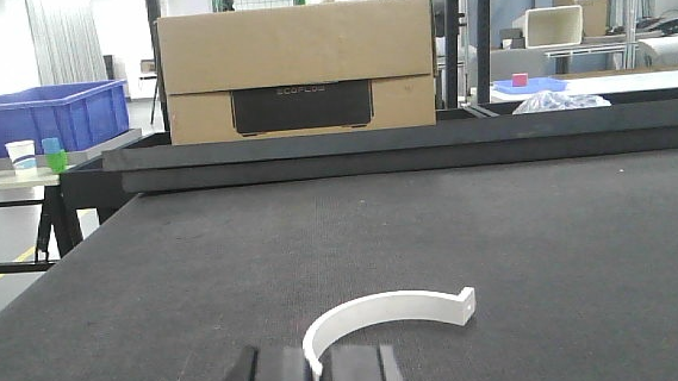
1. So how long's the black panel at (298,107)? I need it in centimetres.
24.2 centimetres
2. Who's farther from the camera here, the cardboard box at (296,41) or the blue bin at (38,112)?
the blue bin
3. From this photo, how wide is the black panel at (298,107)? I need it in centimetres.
7.3 centimetres
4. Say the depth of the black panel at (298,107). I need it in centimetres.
102.8 centimetres
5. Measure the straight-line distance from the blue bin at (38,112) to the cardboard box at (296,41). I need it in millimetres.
936 millimetres
